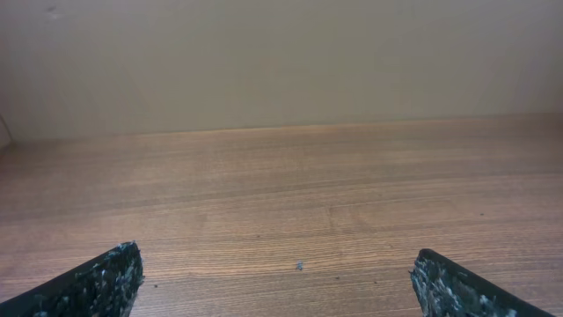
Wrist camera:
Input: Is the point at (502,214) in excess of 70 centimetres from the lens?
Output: no
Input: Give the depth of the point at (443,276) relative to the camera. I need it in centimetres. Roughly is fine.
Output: 8 centimetres
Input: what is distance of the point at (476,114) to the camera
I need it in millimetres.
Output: 645 millimetres
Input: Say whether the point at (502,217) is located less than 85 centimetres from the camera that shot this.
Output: yes
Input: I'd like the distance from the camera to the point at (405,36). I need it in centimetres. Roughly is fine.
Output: 56 centimetres
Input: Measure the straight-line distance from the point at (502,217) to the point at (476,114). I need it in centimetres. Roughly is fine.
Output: 37 centimetres
